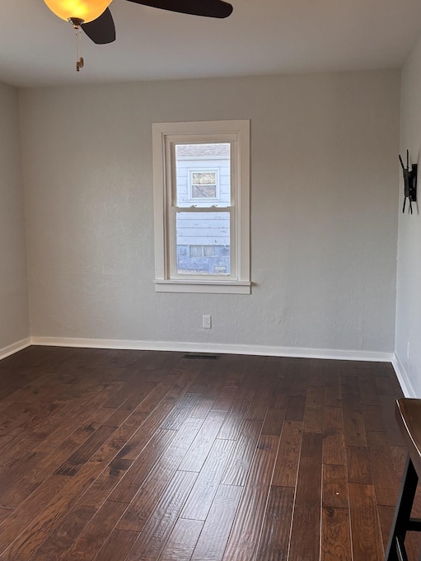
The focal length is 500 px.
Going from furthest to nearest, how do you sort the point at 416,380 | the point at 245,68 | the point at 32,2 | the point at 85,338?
the point at 85,338 → the point at 245,68 → the point at 416,380 → the point at 32,2

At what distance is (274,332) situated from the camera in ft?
15.2

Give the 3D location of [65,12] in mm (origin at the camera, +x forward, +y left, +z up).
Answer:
(1841, 549, 1013)

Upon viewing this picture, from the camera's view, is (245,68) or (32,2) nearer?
(32,2)

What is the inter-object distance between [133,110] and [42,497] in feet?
11.1

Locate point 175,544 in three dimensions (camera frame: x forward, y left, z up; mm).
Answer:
(2122, 145, -1091)

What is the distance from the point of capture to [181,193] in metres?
4.67

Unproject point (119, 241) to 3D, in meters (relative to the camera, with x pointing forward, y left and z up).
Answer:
(4.85, 0.88, 0.38)

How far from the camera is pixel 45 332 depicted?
5.17m

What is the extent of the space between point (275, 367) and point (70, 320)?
2155 mm

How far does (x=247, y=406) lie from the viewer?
138 inches

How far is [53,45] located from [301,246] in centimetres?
257

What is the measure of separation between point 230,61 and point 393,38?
124 cm

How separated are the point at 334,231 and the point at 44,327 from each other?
10.0 ft

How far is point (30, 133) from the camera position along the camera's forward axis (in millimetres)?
4865

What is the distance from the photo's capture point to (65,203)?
16.1 feet

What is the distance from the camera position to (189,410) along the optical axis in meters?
3.45

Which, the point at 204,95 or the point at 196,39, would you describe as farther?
the point at 204,95

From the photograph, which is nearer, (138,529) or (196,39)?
(138,529)

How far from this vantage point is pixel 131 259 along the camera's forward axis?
15.9 feet

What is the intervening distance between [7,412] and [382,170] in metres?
3.51

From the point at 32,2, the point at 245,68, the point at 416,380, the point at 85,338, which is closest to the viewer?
the point at 32,2

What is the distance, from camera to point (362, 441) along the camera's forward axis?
9.73ft
